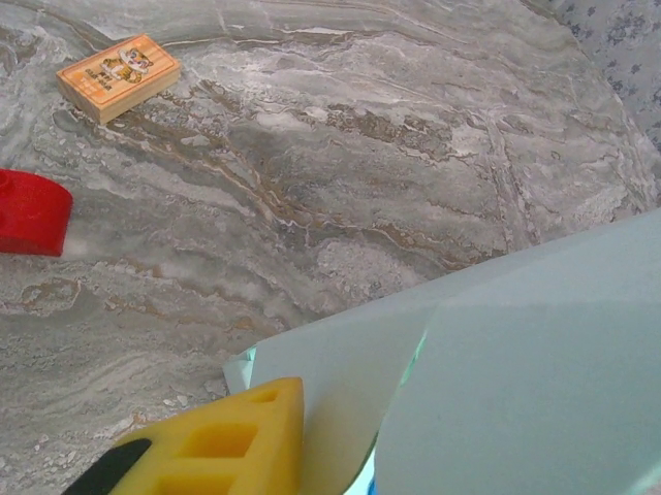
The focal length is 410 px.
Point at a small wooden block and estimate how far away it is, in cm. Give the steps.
Location: (118, 77)
Edge pixels: (73, 102), (163, 50)
Size in pixels = √((163 − 73)² + (102 − 50)²) = 104 px
Physical size ≈ 6.1 cm
Depth = focal length × physical size / size in pixels = 410 × 6.1 / 104 = 24.0 cm
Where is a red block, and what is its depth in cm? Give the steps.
Location: (35, 205)
Edge pixels: (31, 253), (37, 175)
Size in pixels = √((37 − 31)² + (253 − 175)²) = 78 px
Physical size ≈ 3.5 cm
Depth = focal length × physical size / size in pixels = 410 × 3.5 / 78 = 18.4 cm
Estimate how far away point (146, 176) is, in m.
0.221
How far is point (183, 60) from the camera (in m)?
0.265
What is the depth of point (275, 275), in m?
0.229
